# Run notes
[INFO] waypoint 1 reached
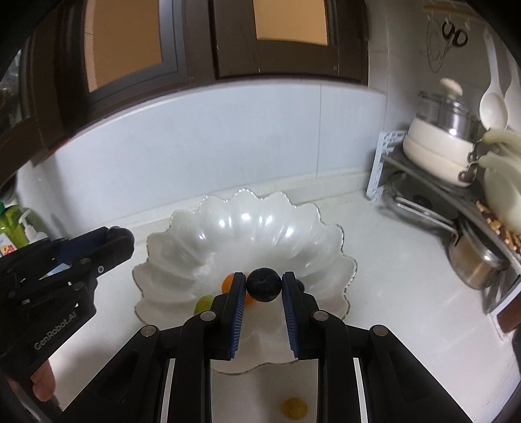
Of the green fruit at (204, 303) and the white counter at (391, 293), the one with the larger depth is the white counter.
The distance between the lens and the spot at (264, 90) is 0.272 m.
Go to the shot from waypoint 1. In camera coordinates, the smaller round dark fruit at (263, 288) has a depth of 0.114 m.
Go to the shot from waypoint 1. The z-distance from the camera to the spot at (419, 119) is 0.246 m.
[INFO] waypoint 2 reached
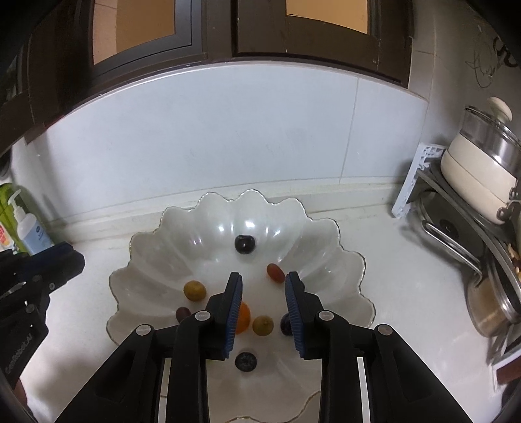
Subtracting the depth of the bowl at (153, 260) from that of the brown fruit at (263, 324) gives -0.037 m.
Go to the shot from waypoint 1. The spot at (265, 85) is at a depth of 0.267 m.
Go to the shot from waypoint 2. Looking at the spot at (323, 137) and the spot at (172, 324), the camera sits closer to the spot at (172, 324).
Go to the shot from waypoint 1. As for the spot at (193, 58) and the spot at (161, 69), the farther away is the spot at (161, 69).
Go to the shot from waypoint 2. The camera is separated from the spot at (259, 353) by 0.183 m.
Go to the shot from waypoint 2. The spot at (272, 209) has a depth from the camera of 0.280 m.
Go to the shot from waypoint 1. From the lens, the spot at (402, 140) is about 0.335 m away.
